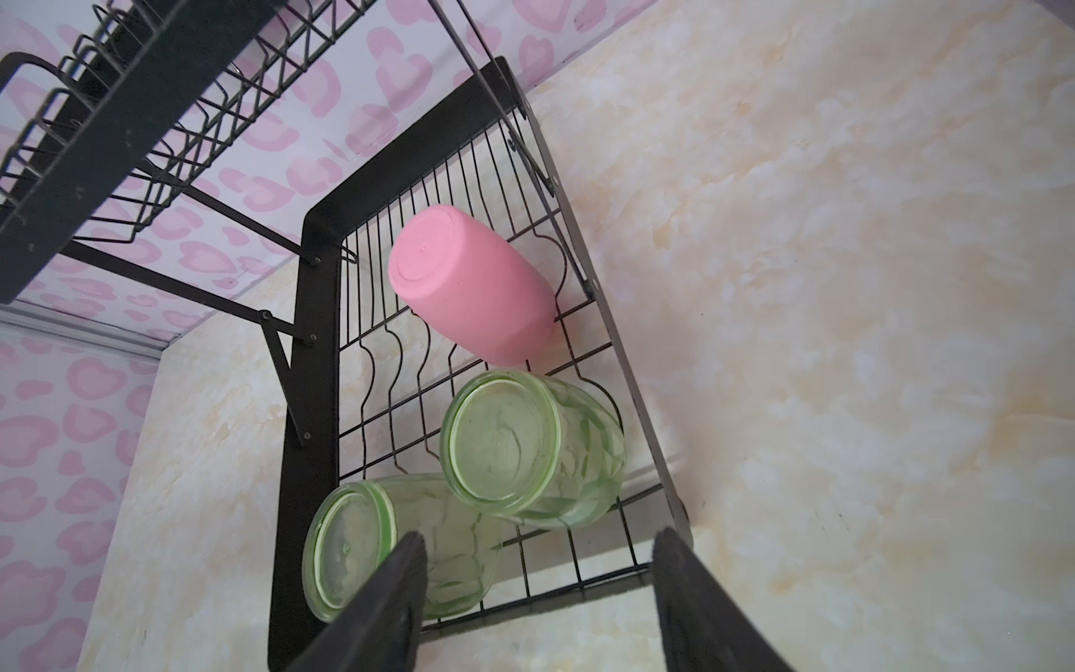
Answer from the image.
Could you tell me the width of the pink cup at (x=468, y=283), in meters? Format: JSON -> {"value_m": 0.068}
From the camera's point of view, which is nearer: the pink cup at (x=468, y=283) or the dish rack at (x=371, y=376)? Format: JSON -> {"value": "pink cup"}
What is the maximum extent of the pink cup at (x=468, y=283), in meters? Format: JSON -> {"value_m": 0.120}
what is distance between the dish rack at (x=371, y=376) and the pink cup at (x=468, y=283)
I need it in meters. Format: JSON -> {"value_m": 0.217}
